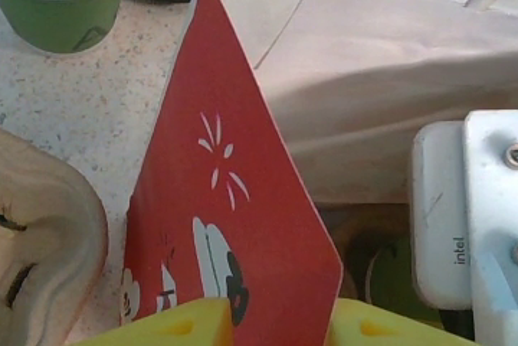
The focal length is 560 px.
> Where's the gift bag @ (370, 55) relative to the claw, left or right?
Should be right.
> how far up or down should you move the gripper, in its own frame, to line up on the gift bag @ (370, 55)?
A correction of 1.0 inches up.
